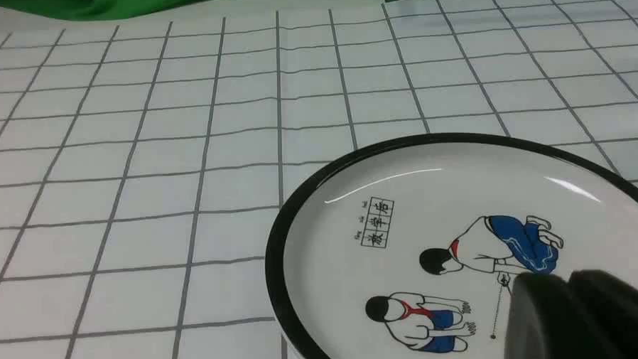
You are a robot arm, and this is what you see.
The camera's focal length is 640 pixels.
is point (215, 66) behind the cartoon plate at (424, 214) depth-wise yes
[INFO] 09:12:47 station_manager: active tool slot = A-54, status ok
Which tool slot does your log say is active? The active tool slot is A-54.
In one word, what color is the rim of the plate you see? Black.
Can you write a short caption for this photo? A plate decorated with two bowing cartoon figures rests on a checked white tablecloth.
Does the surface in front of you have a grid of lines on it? Yes, the white surface is covered with a grid of dark lines.
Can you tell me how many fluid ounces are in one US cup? One US cup holds 8 US fluid ounces.
